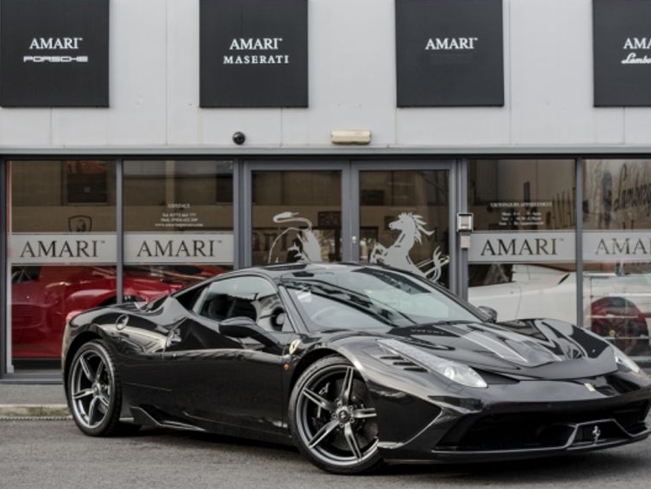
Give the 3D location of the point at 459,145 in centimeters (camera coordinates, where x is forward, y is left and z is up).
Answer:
(1388, -152, 113)

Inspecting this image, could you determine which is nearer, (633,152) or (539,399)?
(539,399)

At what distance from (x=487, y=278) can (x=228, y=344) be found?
6.55 m

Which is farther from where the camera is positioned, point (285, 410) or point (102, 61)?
point (102, 61)

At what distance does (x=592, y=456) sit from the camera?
305 inches

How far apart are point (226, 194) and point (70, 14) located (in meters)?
2.70

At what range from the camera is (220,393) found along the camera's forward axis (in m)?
7.94

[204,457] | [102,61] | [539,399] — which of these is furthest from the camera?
[102,61]

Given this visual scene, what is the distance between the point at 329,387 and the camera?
7.19 meters

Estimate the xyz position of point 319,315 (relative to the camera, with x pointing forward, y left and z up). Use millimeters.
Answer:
(7754, 36, -447)

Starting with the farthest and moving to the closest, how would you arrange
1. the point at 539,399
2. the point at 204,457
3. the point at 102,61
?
the point at 102,61 → the point at 204,457 → the point at 539,399

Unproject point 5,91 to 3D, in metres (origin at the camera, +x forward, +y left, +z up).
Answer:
(13.82, 3.60, 1.72)

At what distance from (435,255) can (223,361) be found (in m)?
6.44

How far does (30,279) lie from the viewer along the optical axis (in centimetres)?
1405

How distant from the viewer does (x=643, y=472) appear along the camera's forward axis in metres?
7.11

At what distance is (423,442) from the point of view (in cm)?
661

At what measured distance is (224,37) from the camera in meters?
13.9

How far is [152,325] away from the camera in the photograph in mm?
8785

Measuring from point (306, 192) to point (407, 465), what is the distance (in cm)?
693

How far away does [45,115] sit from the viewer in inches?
546

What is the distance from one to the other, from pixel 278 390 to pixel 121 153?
6.99 metres

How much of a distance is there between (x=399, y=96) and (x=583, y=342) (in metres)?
6.79

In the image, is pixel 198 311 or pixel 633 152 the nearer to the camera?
pixel 198 311
